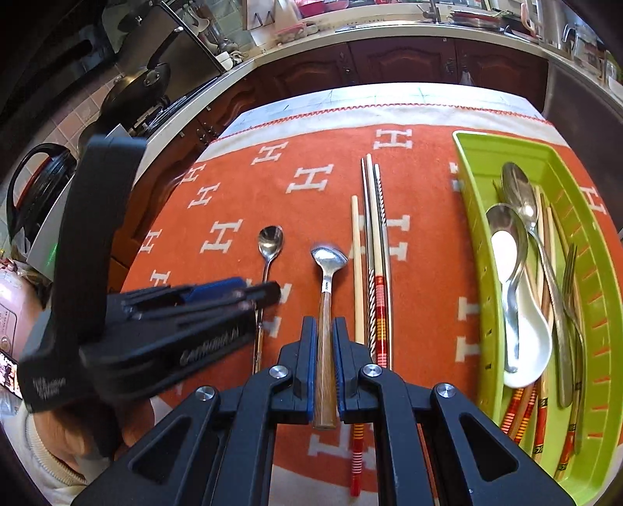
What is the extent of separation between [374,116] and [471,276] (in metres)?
0.26

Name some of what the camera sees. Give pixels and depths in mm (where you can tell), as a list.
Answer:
- chopsticks (372, 241): 184 mm
- green tray (463, 156): 146 mm
- fork (571, 273)
- white ceramic spoon (522, 331): 104 mm

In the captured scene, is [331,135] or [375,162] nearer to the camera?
[375,162]

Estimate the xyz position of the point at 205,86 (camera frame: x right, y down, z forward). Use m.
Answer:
(-0.369, -0.566, 0.524)

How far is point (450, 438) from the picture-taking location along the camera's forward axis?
4.6 cm

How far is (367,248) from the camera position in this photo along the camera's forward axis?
182mm

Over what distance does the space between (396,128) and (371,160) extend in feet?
0.27

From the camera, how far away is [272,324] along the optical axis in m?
0.18

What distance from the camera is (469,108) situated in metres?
0.25

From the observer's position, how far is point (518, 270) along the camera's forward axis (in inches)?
4.85

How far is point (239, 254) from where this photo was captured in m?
0.23

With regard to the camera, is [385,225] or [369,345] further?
[385,225]

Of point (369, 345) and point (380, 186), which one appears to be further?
point (380, 186)

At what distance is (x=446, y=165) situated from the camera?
0.677 ft

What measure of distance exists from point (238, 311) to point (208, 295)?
0.07 meters

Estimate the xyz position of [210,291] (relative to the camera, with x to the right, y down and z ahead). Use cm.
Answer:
(-8.0, 1.8, 15.7)

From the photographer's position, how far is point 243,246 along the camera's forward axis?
23.0 centimetres

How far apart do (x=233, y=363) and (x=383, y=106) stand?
0.39 m
